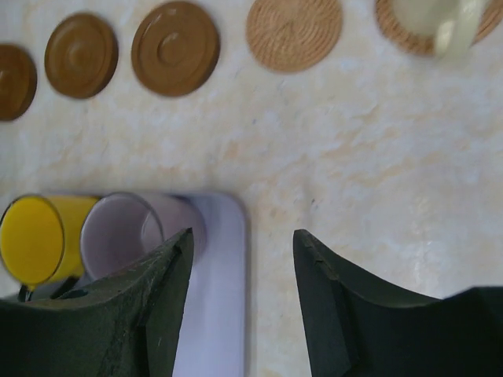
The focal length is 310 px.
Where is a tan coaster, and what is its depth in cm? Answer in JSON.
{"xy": [291, 33], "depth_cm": 30.8}
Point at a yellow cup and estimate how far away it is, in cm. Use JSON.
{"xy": [41, 227], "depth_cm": 29.0}
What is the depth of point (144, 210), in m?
0.33
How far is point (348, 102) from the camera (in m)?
0.29
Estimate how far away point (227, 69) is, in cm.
33.3
